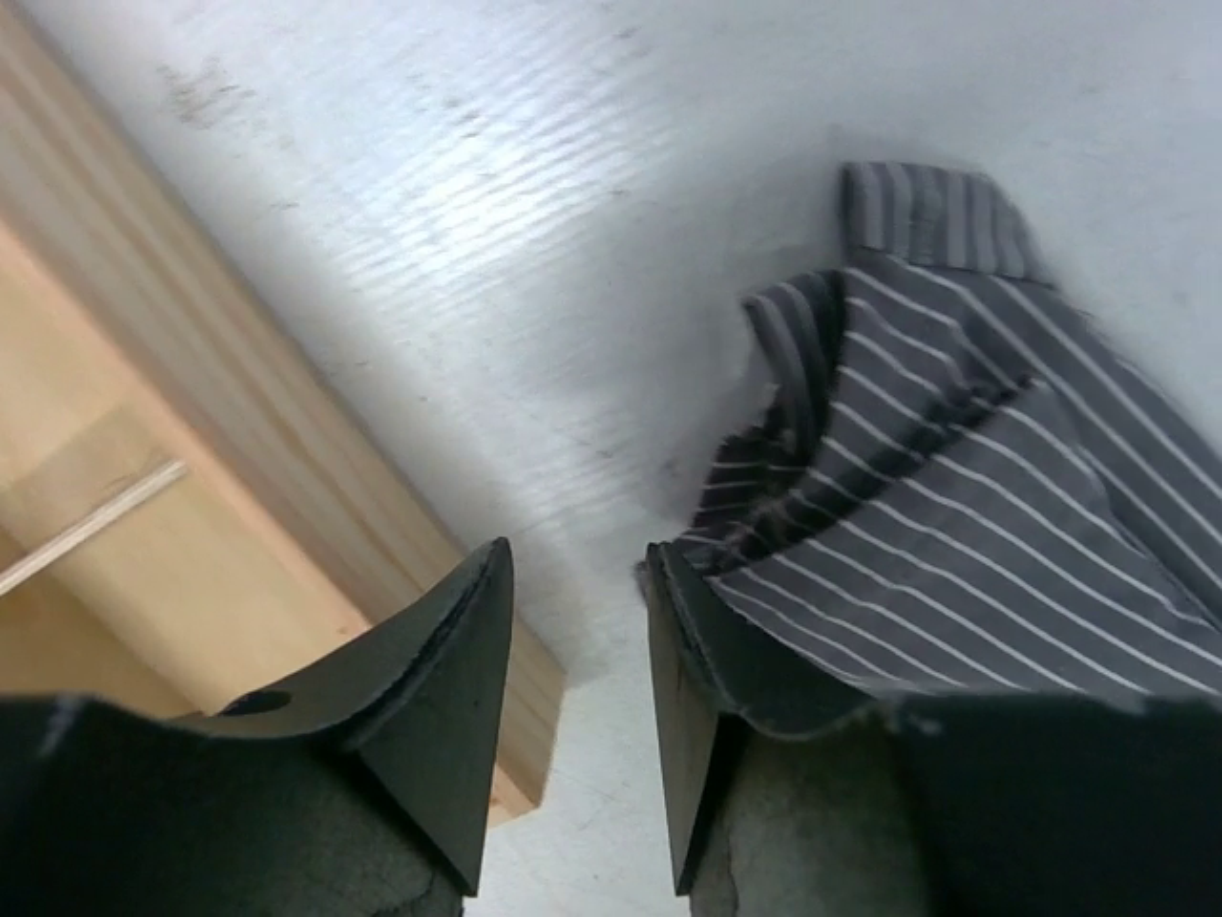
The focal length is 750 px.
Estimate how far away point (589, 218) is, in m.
0.166
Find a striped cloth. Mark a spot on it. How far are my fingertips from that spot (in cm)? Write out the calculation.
Where the fingertips would meet: pixel (581, 553), depth ≈ 14.9 cm
Striped cloth: pixel (965, 505), depth ≈ 16.1 cm
Forward = object depth − fingertip depth = 16.1 − 14.9 = 1.2 cm
Right of the fingertips ≈ 8.2 cm
Down from the fingertips ≈ -0.9 cm
Distance = √(forward² + right² + down²) = √(1.2² + 8.2² + (-0.9)²) = 8.3 cm
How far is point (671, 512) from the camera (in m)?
0.195
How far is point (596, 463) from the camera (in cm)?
19.1
